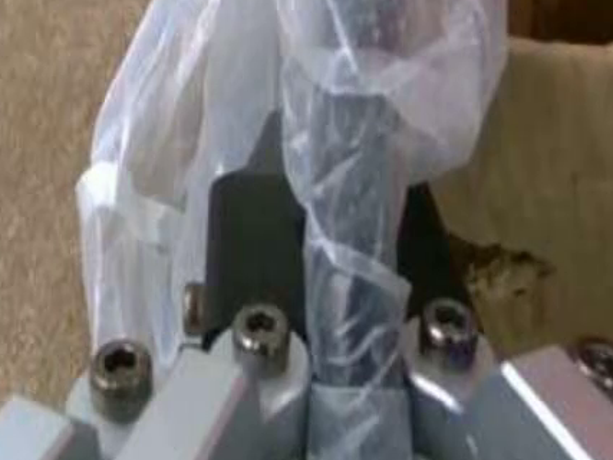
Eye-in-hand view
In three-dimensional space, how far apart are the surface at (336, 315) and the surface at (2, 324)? roughly 0.264 meters
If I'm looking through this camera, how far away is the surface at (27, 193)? That's 0.339 meters.
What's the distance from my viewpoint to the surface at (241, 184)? I'd estimate 0.126 meters.
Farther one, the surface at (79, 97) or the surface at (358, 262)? The surface at (79, 97), it's more distant.
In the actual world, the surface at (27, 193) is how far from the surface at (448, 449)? Around 0.286 meters.
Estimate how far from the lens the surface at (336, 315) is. Close to 0.104 meters.
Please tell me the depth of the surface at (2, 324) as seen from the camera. The depth is 0.322 meters.
